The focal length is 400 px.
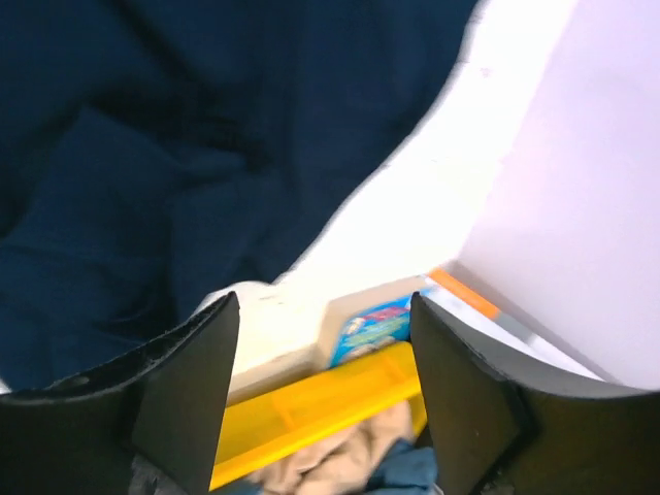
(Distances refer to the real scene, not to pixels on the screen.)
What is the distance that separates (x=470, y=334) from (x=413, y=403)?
37.8 cm

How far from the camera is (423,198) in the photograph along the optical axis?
0.382 m

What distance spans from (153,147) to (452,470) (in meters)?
0.166

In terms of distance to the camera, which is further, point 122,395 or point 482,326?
point 482,326

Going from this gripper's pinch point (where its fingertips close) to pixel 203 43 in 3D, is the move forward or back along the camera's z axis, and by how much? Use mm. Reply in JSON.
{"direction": "forward", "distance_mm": 31}

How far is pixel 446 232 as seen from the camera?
0.445 m

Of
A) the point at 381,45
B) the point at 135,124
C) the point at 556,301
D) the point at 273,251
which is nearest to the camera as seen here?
the point at 135,124

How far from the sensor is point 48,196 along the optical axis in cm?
16.4

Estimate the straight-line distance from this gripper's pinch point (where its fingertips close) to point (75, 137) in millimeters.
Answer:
120

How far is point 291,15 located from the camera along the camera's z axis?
20.3 cm

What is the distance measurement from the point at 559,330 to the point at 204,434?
414 millimetres

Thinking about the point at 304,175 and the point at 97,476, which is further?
the point at 304,175

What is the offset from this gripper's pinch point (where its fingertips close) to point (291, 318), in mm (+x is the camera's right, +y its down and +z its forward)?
(-31, 42, 212)

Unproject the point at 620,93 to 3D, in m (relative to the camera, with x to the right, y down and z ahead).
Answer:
(0.250, -0.133, 0.341)

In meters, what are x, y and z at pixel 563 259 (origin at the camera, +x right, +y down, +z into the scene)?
(0.236, 0.011, 0.401)

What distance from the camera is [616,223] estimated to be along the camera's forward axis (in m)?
0.360

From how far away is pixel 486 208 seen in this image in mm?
455

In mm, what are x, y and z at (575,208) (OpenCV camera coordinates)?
(238, -38, 384)

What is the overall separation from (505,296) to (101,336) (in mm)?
404

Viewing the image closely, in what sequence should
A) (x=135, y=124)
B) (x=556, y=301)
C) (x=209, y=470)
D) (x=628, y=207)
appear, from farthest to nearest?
(x=556, y=301) > (x=628, y=207) > (x=135, y=124) > (x=209, y=470)

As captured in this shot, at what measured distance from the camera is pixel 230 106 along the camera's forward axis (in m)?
0.206

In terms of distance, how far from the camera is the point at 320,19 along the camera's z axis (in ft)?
0.707

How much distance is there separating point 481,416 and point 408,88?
0.250 metres

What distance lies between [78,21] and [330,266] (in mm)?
248

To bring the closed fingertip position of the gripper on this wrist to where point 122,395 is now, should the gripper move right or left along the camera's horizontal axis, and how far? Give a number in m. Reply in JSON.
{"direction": "left", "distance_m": 0.032}

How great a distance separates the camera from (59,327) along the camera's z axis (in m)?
0.201
